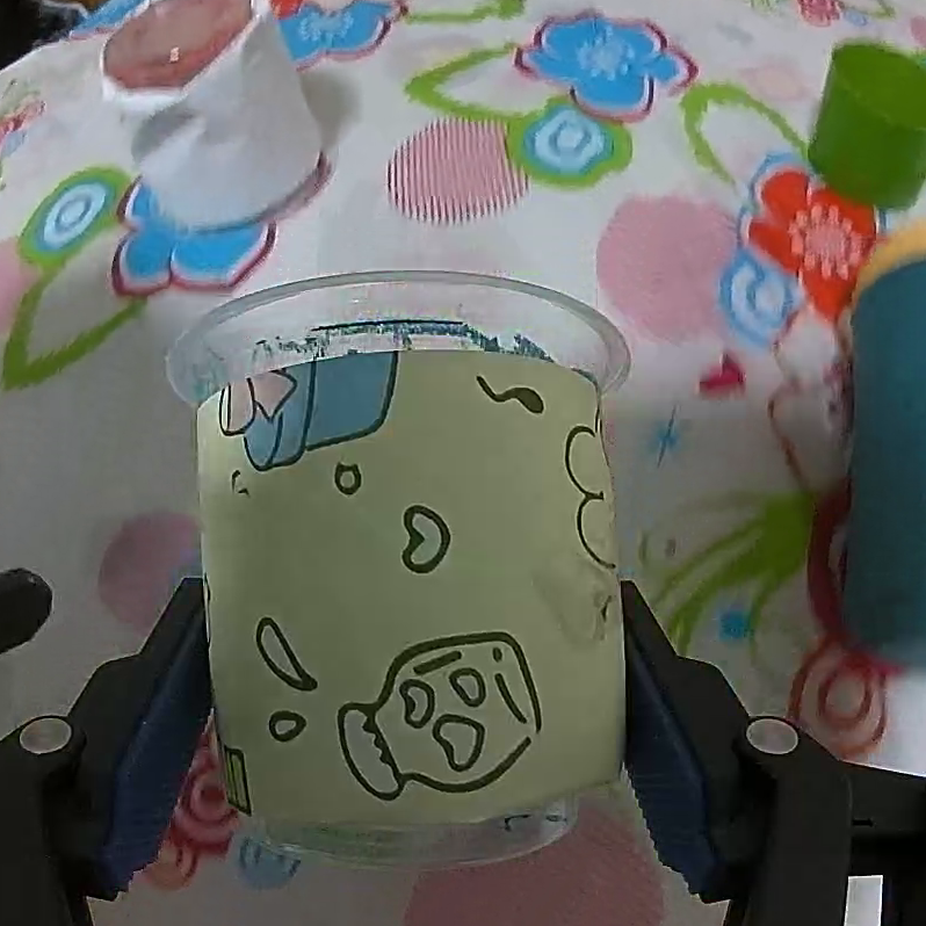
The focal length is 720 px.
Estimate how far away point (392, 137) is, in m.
0.258
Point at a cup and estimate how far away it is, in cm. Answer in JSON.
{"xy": [414, 634], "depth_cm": 7.7}
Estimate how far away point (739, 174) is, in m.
0.227
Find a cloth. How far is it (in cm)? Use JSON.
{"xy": [601, 131], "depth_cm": 24.6}
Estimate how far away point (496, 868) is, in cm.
13.9
